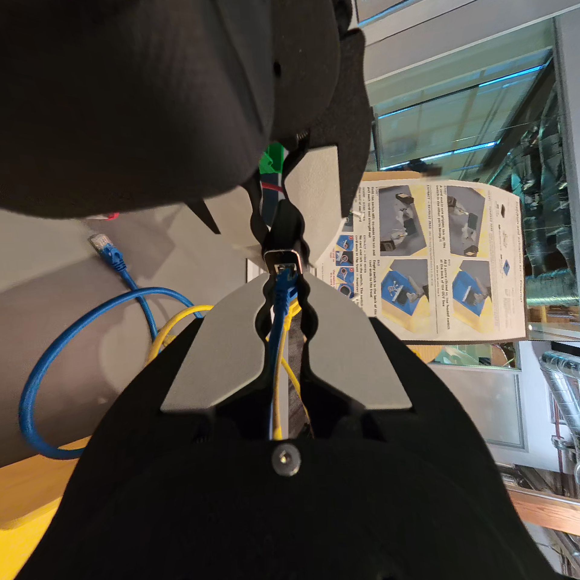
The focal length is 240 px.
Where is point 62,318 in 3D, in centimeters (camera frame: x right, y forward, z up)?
(-20.1, 21.6, -2.5)

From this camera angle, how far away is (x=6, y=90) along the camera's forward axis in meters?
0.026

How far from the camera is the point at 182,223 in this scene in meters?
0.340

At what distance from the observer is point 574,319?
278.9cm

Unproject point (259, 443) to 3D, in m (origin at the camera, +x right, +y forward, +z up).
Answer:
(-0.007, 0.053, -0.034)

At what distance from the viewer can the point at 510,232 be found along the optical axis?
0.470 metres

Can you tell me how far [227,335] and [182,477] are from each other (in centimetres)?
4.5

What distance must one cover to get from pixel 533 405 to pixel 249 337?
4461 millimetres

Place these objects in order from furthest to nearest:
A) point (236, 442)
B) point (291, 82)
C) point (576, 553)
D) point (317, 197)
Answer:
1. point (576, 553)
2. point (317, 197)
3. point (291, 82)
4. point (236, 442)

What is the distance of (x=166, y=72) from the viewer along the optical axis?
0.026 metres

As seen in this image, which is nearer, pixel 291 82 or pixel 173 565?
pixel 173 565

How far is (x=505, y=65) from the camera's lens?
3.009 meters

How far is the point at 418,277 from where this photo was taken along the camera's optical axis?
0.419 meters

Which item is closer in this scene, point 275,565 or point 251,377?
point 275,565

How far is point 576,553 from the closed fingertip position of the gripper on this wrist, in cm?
434.6

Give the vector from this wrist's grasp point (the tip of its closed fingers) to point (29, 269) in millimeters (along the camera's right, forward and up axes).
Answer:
(-209, 52, 10)

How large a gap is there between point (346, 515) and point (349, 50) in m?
0.125

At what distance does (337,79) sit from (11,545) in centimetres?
35.1

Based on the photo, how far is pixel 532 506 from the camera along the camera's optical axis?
200.7 centimetres

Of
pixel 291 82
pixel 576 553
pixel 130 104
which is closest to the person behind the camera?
pixel 130 104

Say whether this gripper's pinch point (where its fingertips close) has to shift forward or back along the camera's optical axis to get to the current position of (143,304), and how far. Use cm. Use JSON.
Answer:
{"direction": "forward", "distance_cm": 13.3}

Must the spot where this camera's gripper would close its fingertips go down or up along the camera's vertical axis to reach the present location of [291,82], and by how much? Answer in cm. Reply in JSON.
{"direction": "up", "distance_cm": 6.5}

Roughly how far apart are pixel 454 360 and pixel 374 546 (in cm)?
429.2

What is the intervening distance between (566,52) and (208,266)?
3652mm

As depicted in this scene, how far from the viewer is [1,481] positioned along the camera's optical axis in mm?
158

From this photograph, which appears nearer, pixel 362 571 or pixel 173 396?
pixel 362 571

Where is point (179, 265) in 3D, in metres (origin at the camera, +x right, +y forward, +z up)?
(-0.152, 0.334, 0.033)
